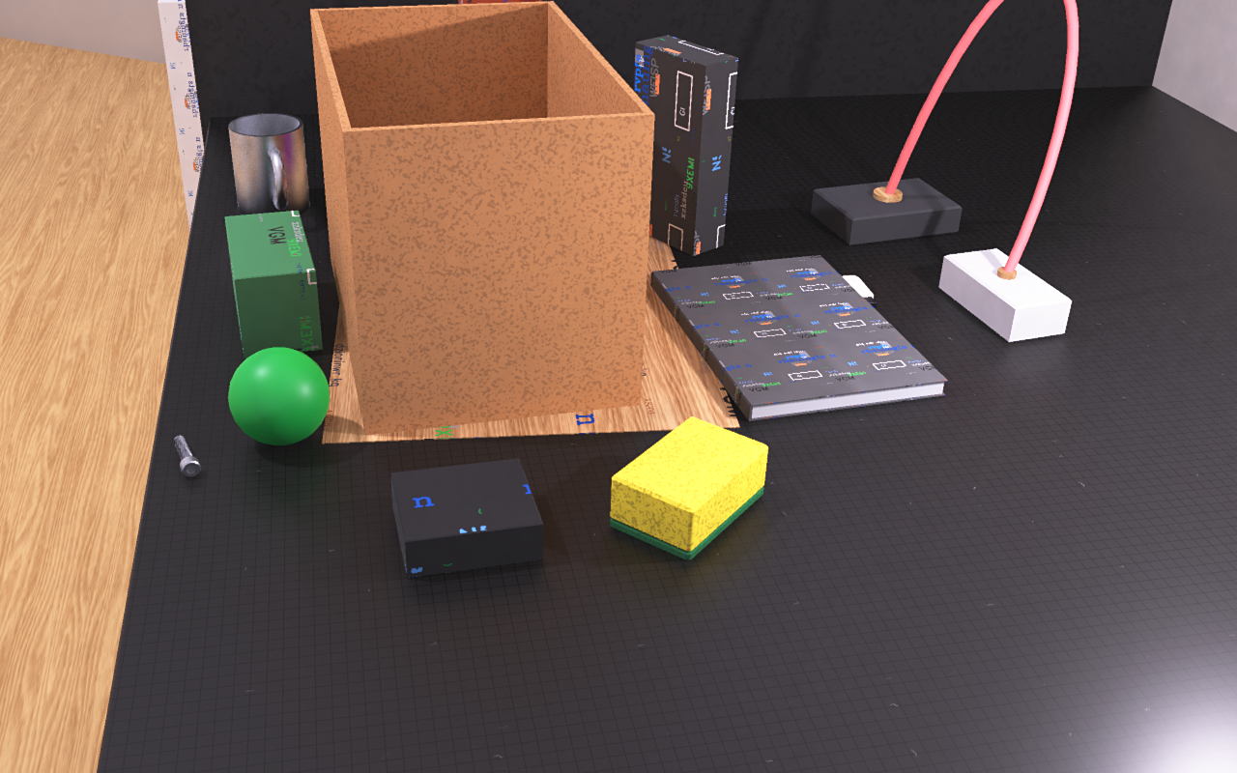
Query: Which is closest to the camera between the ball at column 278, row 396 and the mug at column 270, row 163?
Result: ball
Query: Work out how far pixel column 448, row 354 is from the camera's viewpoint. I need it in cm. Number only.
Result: 90
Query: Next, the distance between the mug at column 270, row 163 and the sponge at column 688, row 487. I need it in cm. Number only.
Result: 61
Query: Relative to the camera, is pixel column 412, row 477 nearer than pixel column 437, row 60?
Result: Yes.
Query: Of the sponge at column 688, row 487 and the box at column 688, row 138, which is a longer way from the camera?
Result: box
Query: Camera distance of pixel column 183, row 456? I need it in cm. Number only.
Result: 87
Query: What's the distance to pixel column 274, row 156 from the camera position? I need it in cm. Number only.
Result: 119
